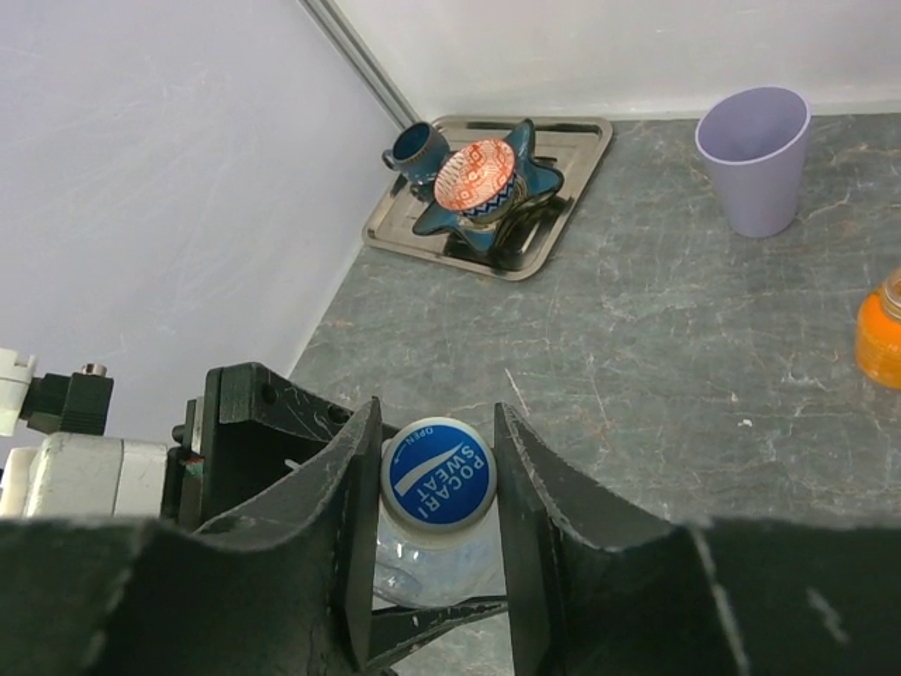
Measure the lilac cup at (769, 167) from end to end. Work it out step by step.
Actual span ≈ 13.1 cm
Opposite edges: (739, 93), (791, 220)
Apparent span = √((791 − 739)² + (220 − 93)²) = 137 px
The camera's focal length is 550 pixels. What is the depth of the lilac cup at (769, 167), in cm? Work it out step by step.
Distance = focal length × actual span / apparent span = 550 × 13.1 / 137 = 52.6 cm
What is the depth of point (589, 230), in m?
0.667
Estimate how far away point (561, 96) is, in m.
0.774
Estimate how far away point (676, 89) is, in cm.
67.1
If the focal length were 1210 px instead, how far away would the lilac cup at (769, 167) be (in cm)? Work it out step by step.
Distance = focal length × actual span / apparent span = 1210 × 13.1 / 137 = 115.7 cm
